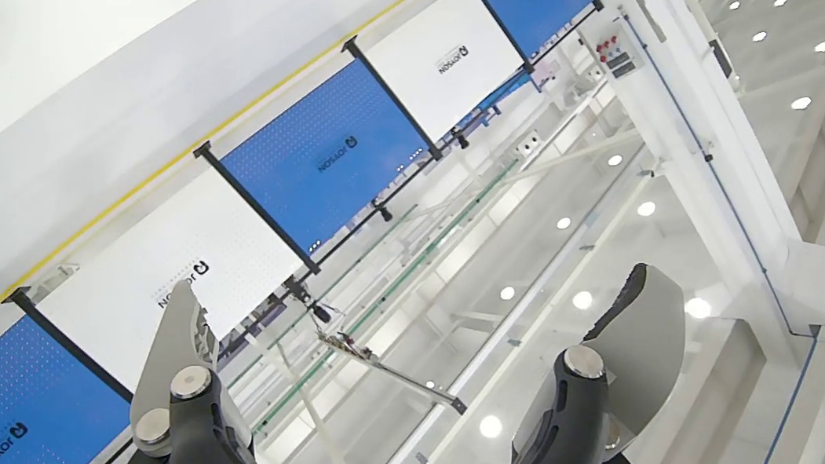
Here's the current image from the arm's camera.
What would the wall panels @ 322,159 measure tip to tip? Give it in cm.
Roughly 109.7 cm
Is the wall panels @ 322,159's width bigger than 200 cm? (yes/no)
No
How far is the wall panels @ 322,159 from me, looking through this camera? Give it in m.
Roughly 2.456 m
